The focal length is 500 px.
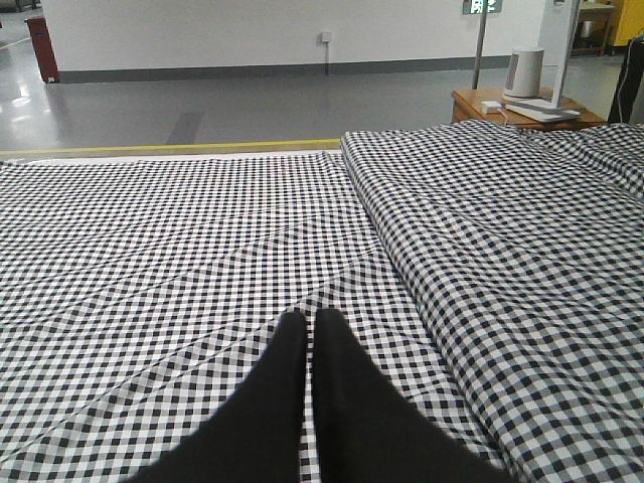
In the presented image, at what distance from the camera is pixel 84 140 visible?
3.22 meters

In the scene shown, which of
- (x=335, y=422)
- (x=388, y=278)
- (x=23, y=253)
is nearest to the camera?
(x=335, y=422)

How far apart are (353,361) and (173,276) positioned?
2.867 feet

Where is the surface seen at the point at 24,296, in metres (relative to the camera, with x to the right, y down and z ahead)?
(-0.508, 0.134, 0.887)

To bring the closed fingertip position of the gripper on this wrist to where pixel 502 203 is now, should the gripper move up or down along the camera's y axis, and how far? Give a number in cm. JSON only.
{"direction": "up", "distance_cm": 6.3}

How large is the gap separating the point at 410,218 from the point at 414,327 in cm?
23.5

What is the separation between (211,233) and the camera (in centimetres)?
106.0

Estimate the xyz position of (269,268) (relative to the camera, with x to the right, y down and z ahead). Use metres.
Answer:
(-0.080, 0.090, 0.939)

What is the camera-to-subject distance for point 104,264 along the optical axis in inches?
38.18

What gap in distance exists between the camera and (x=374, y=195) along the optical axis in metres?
1.08

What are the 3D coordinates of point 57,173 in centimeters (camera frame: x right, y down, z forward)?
(-70.1, -13.0, 138.3)

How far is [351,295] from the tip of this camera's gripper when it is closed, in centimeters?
74.8

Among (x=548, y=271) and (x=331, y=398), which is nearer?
(x=331, y=398)

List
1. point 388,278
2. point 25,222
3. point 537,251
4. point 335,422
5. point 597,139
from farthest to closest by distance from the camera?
point 597,139 → point 25,222 → point 388,278 → point 537,251 → point 335,422

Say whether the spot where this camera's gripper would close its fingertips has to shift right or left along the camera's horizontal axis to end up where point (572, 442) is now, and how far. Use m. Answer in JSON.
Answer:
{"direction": "right", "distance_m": 0.259}

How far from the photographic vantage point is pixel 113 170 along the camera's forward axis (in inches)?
55.00

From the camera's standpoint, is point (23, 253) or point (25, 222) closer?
point (23, 253)

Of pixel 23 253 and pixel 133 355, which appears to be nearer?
pixel 133 355

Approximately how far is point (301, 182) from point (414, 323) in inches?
23.30

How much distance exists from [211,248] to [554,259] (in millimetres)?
624

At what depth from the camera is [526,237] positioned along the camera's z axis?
2.780ft

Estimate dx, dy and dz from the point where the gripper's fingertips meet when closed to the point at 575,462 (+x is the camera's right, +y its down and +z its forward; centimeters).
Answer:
(25.5, 20.4, 36.5)

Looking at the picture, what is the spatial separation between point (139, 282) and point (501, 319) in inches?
24.25

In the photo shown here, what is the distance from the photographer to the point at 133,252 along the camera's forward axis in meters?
1.00

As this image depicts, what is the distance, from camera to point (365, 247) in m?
0.99

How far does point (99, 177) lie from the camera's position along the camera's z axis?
4.445 ft

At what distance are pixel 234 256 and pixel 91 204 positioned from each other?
1.511 ft
